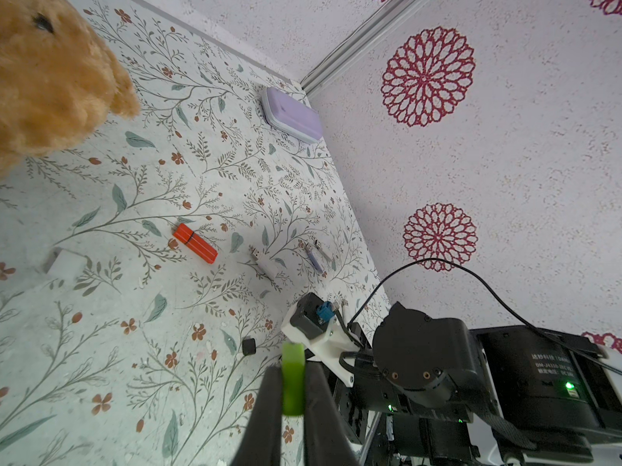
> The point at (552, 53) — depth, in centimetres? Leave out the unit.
55.1
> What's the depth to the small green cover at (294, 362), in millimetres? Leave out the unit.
89
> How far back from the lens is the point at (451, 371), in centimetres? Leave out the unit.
19.5
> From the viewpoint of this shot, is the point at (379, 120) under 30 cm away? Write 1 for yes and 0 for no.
0
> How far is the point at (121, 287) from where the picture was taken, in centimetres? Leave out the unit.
22.4
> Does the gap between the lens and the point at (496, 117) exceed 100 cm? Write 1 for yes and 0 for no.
0
